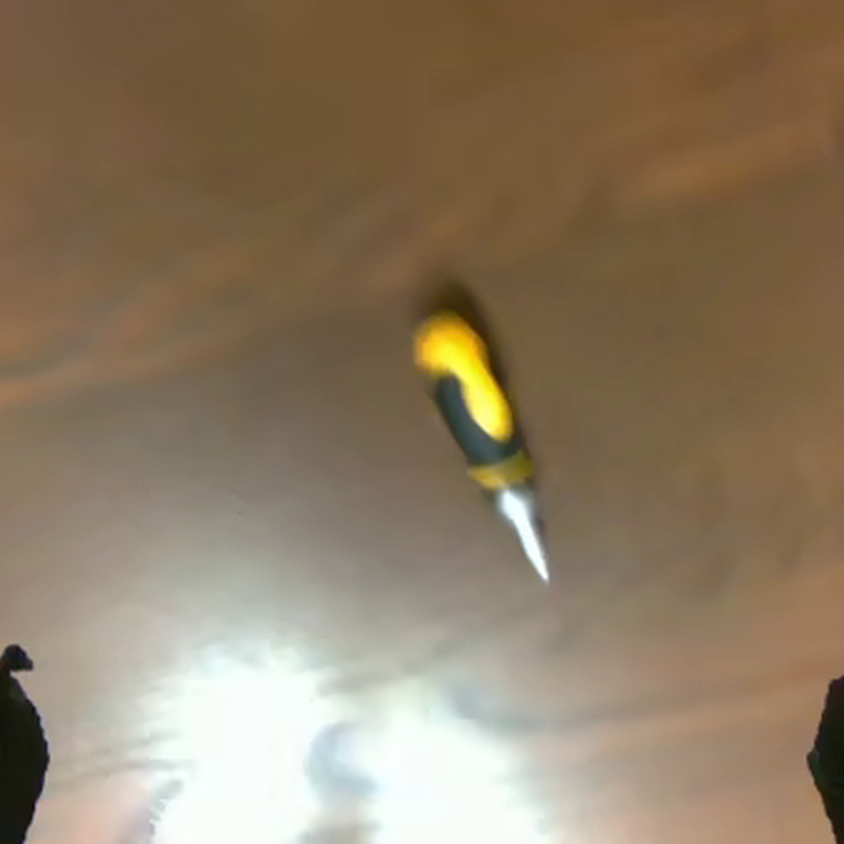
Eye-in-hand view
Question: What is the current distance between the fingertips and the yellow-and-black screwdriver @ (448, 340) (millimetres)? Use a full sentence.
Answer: The yellow-and-black screwdriver @ (448, 340) sits 238 mm from the gripper's fingertips.

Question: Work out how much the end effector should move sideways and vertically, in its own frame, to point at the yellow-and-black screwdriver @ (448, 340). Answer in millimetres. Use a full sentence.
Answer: Aligning the claw with the yellow-and-black screwdriver @ (448, 340) in the end effector's frame takes 9 mm right and 24 mm down.

